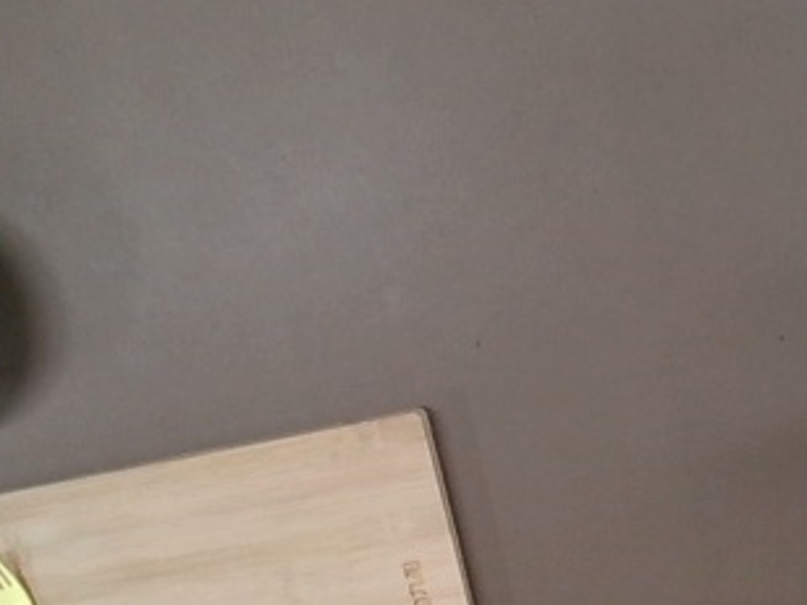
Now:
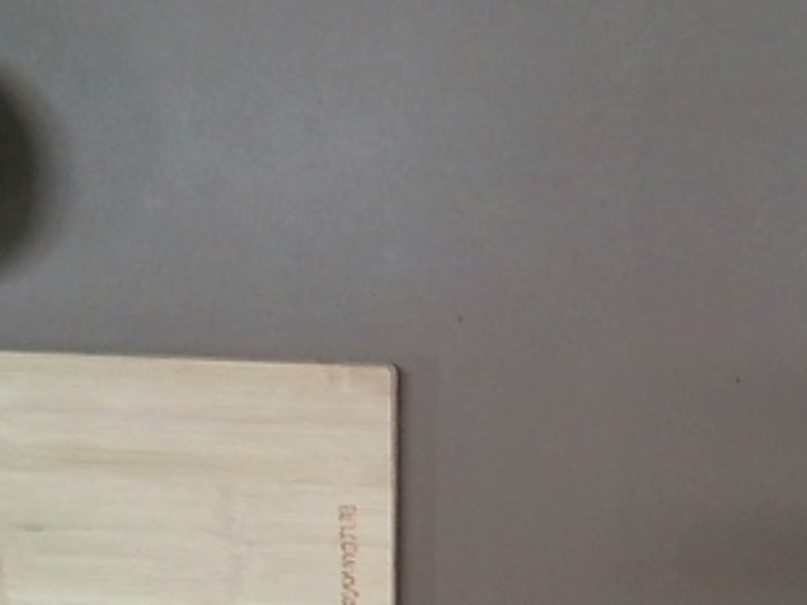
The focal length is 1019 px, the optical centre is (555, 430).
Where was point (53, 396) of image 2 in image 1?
[95, 520]
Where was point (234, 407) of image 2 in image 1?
[273, 488]
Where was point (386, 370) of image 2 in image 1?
[415, 415]
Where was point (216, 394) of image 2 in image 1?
[252, 480]
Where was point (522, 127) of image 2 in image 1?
[493, 131]
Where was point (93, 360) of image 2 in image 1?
[124, 474]
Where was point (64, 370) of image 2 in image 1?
[99, 491]
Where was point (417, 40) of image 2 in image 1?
[364, 70]
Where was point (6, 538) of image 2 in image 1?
out of view
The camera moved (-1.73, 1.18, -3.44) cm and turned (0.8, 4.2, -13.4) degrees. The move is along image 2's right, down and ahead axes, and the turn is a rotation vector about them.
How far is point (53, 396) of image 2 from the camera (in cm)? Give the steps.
Match in image 1: (95, 520)
Lens distortion: small
Without the rotation = (95, 520) rotated by (-0.8, -4.2, 13.4) degrees = (-8, 416)
Shift in x = -8 - 53 = -61 px
Pixels from centre = -8 - 555 = -563 px
Depth = (focal length * move right - pixels from centre * move ahead) / shift = (1019 * (-1.73) - (-563) * (-3.44)) / (-61) = (-1762.87 - 1936.72) / (-61) = -3699.59 / (-61) = 60.6 cm
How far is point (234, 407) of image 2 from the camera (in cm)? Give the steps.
Match in image 1: (273, 488)
Lens distortion: small
Without the rotation = (273, 488) rotated by (-0.8, -4.2, 13.4) degrees = (184, 426)
Shift in x = 184 - 234 = -50 px
Pixels from centre = 184 - 555 = -371 px
Depth = (focal length * move right - pixels from centre * move ahead) / shift = (1019 * (-1.73) - (-371) * (-3.44)) / (-50) = (-1762.87 - 1276.24) / (-50) = -3039.11 / (-50) = 60.8 cm
